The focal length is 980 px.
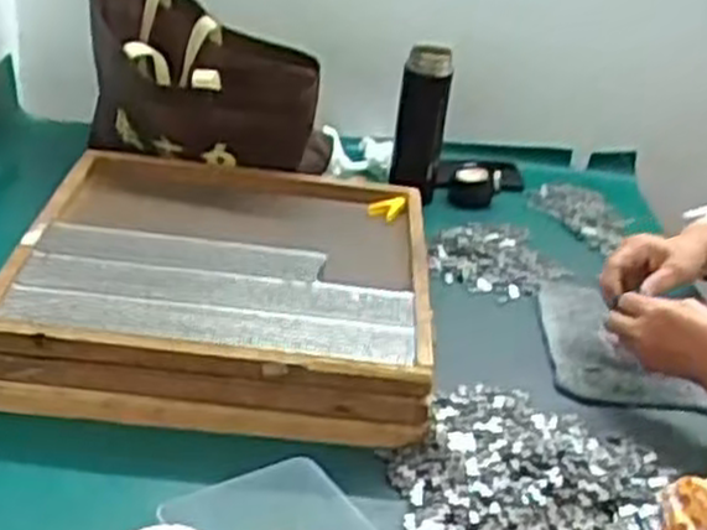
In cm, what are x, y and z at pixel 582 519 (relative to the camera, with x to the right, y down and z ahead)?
(18.1, 20.2, 77.8)

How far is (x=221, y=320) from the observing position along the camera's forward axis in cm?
85.7

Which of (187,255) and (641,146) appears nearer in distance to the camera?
(187,255)

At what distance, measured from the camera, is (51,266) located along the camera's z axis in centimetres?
90.4

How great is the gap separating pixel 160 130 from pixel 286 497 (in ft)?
1.706

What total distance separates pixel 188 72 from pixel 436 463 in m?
0.510

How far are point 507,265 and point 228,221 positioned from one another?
1.069 feet

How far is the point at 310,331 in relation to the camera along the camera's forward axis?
33.29 inches

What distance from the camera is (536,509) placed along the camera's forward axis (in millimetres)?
776

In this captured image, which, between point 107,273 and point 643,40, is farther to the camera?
point 643,40

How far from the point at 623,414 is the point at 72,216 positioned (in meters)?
0.566

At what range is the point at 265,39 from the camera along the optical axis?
3.642 ft

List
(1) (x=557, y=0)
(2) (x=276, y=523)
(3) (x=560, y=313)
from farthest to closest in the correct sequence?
(1) (x=557, y=0), (3) (x=560, y=313), (2) (x=276, y=523)

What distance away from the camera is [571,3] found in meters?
1.328

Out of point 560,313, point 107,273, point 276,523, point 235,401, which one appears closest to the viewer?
point 276,523

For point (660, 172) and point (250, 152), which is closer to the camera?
point (250, 152)

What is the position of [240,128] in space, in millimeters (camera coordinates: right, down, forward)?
(-126, -153, 1102)

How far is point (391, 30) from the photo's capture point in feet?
3.998

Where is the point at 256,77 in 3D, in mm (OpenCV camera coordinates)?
(-108, -210, 1101)

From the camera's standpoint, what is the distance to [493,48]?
126.4 cm

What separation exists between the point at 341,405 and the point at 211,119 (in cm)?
40.1

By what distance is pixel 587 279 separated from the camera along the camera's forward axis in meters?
1.134

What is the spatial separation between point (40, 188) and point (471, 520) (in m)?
0.755
